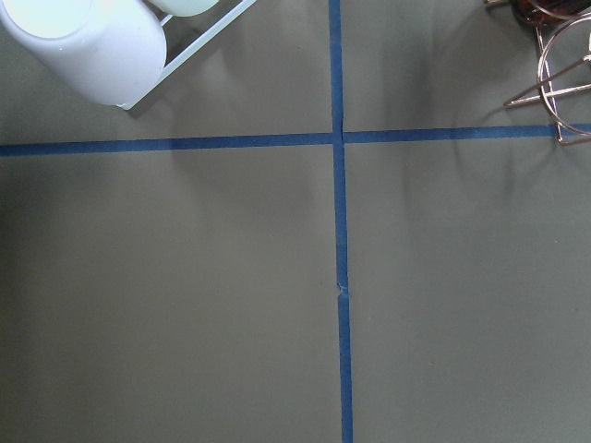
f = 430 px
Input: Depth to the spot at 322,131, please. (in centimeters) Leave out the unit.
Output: 37.4
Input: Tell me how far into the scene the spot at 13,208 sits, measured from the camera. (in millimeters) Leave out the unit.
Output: 380
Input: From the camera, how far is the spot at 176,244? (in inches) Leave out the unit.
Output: 15.0
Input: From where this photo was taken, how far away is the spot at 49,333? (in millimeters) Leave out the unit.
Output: 385
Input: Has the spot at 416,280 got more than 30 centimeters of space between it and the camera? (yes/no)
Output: yes
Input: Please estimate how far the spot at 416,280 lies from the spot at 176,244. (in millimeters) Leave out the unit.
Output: 214
